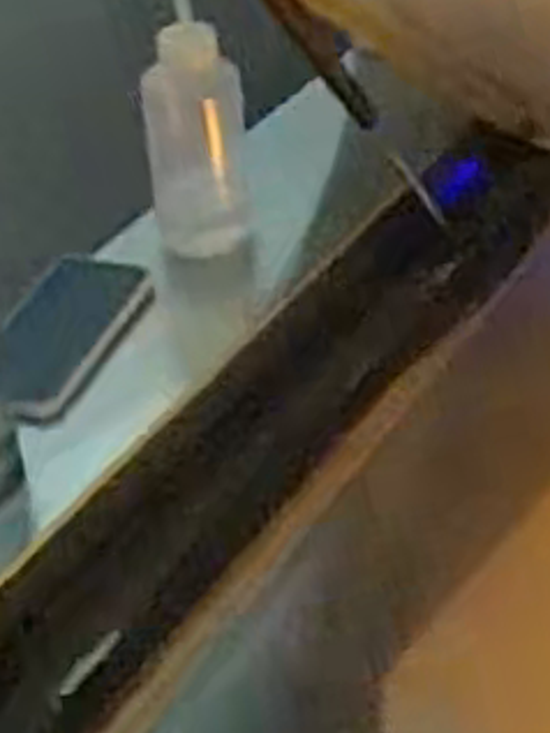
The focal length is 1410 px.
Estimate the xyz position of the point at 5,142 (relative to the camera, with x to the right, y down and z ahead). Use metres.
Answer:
(-0.233, -0.194, 1.208)

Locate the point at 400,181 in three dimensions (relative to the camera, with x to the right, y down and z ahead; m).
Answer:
(0.099, -0.146, 1.106)

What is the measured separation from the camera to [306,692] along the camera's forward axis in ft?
2.990

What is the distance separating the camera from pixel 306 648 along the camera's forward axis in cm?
90.0

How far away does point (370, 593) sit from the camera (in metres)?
0.924

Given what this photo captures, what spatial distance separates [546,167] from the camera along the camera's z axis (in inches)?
47.36

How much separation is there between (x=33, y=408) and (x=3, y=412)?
0.070 feet

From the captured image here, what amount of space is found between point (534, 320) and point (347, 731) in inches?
17.07

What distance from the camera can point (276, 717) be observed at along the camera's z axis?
35.81 inches

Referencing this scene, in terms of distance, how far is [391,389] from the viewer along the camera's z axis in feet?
3.225

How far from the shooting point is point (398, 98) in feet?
3.747

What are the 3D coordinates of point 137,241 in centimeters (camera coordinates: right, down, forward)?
(-10.9, -9.9, 111.5)

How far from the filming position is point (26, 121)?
1.187 meters

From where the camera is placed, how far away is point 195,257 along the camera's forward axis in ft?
3.604
